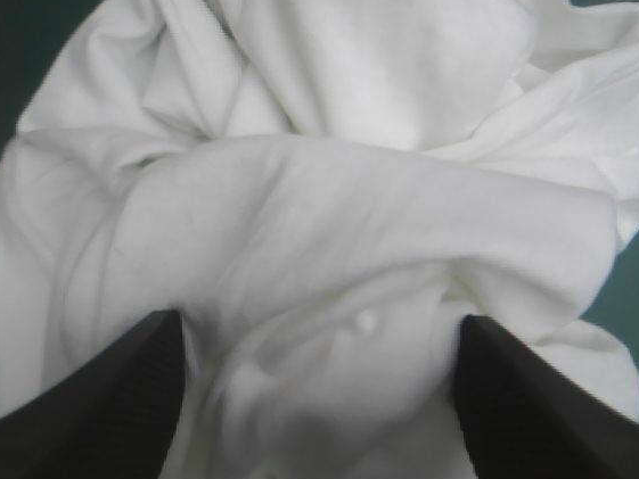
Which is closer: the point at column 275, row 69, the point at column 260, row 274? The point at column 260, row 274.
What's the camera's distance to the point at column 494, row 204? 123 mm.
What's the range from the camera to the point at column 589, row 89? 157 mm.
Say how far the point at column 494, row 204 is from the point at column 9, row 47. 167 mm.
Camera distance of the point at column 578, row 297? 125 mm.
